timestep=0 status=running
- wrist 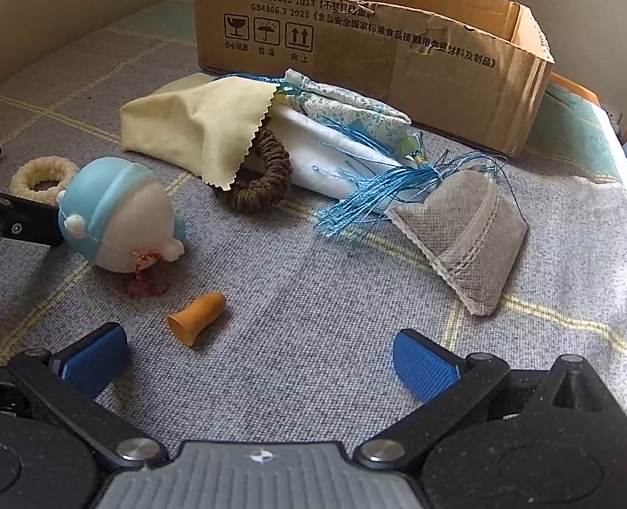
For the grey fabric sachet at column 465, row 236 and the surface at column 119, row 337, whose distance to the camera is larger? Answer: the grey fabric sachet at column 465, row 236
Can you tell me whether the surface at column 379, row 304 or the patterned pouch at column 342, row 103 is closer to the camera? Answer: the surface at column 379, row 304
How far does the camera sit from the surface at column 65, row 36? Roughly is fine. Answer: 35cm
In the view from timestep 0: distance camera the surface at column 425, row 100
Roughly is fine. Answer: 25cm
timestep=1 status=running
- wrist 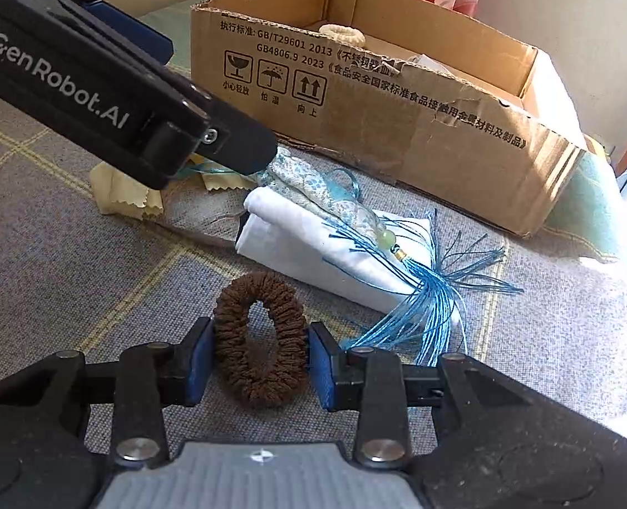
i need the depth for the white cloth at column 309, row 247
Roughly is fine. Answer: 17cm
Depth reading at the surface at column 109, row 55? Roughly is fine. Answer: 7cm
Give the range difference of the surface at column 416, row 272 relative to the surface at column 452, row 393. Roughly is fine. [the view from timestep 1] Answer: 8cm
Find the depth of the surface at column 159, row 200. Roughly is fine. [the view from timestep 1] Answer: 19cm
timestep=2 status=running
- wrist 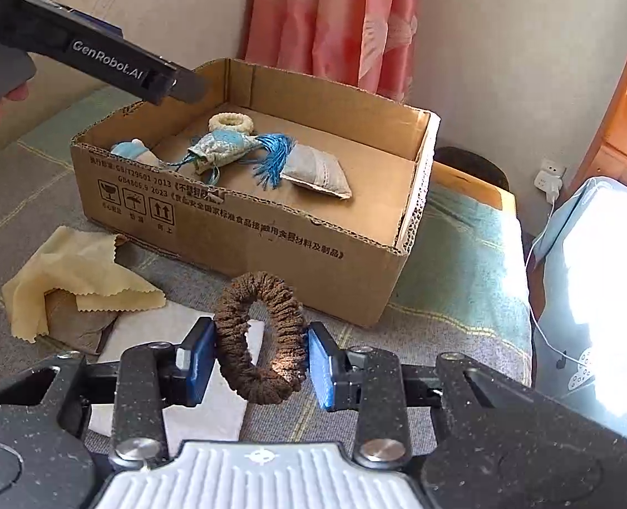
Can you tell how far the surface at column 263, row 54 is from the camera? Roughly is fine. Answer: 81cm
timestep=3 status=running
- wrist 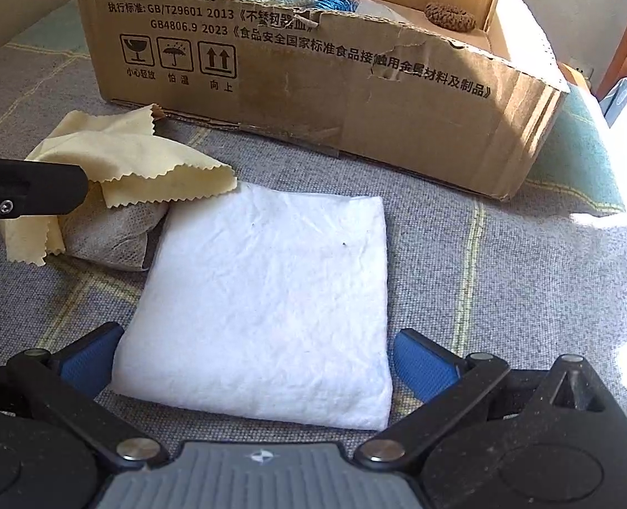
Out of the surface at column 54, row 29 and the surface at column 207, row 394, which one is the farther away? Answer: the surface at column 54, row 29
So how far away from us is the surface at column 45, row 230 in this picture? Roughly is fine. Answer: 14cm
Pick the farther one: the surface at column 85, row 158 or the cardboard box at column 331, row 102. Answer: the cardboard box at column 331, row 102
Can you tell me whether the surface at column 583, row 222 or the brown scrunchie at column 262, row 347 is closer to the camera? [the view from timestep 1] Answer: the brown scrunchie at column 262, row 347
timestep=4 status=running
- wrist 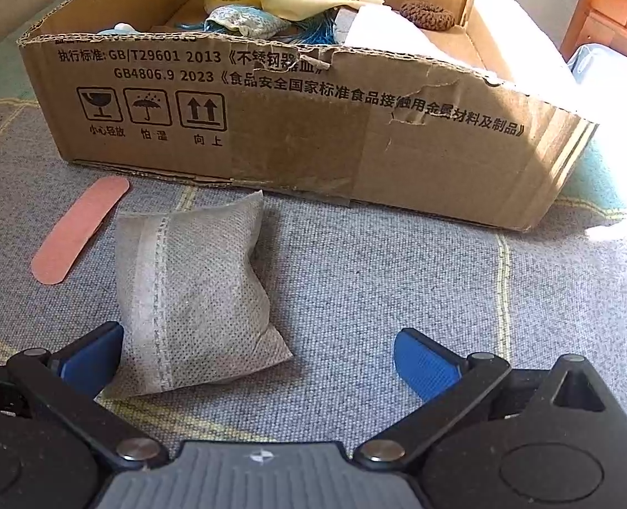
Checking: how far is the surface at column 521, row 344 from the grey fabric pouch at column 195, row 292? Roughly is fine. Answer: 14cm
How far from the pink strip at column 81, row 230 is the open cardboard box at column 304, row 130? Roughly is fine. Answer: 11cm
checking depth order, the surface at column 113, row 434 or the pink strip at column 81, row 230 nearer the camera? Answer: the surface at column 113, row 434
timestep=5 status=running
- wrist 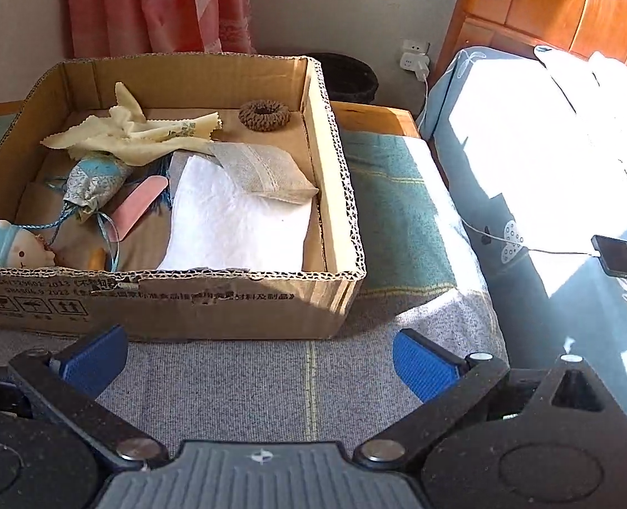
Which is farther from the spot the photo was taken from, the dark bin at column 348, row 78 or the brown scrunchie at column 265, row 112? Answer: the dark bin
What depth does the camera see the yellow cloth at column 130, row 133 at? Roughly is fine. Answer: 30cm
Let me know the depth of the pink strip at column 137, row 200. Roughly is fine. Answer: 28cm
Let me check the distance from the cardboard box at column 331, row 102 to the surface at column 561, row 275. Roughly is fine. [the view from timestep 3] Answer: 14cm
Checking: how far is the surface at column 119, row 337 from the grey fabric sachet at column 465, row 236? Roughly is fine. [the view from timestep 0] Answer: 14cm
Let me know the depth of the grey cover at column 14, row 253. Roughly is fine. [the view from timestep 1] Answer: 17cm
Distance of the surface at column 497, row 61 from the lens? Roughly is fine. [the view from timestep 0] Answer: 21cm
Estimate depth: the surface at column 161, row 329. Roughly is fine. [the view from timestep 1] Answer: 16cm
